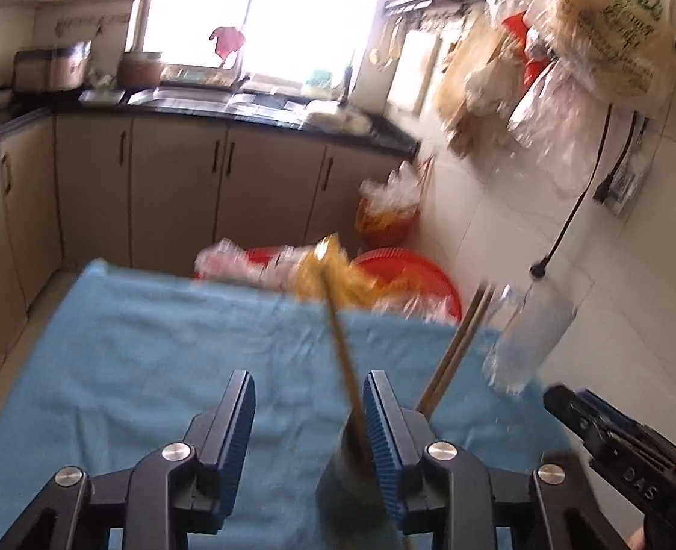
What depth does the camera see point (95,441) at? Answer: 0.262 m
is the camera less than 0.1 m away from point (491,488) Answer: Yes
